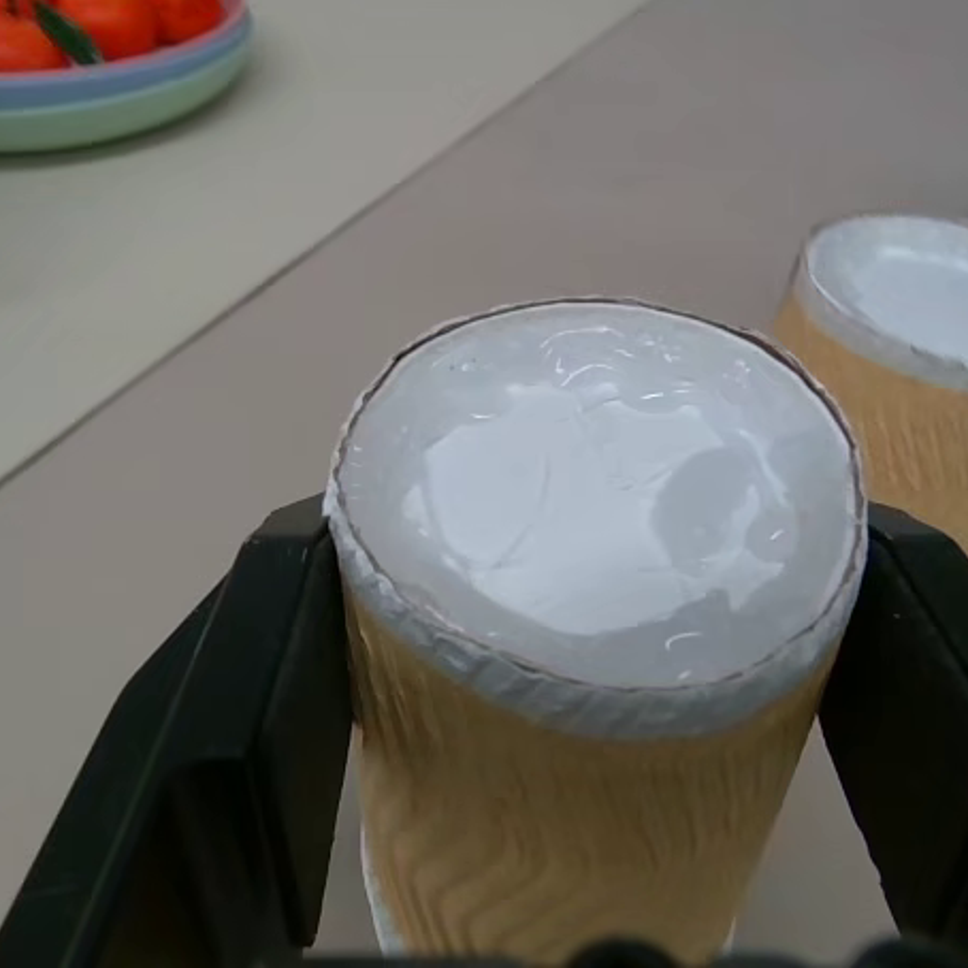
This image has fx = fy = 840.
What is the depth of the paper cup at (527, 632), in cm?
7.5
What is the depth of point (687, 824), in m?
0.07
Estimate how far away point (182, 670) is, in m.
0.07
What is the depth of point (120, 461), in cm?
22.8
